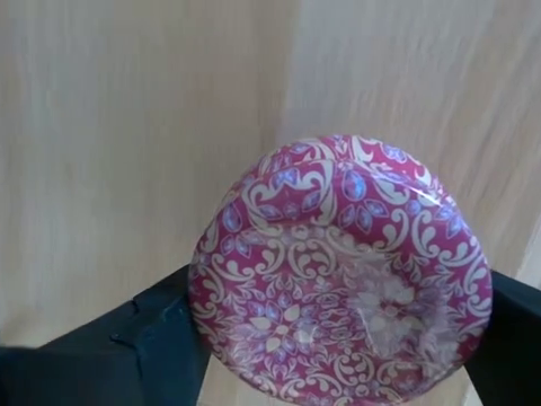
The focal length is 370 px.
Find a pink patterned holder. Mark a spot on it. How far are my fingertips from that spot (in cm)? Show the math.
Where the fingertips would meet: pixel (336, 265), depth ≈ 10.9 cm
Pink patterned holder: pixel (340, 288), depth ≈ 7.8 cm
Ahead = object depth − fingertip depth = 7.8 − 10.9 = -3.1 cm
Right of the fingertips ≈ -0.2 cm
Down from the fingertips ≈ -0.1 cm
Straight-line distance = √(ahead² + right² + down²) = √((-3.1)² + (-0.2)² + (-0.1)²) = 3.1 cm
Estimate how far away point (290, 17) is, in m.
0.11
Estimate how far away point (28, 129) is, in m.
0.13
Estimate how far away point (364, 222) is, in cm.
7.1
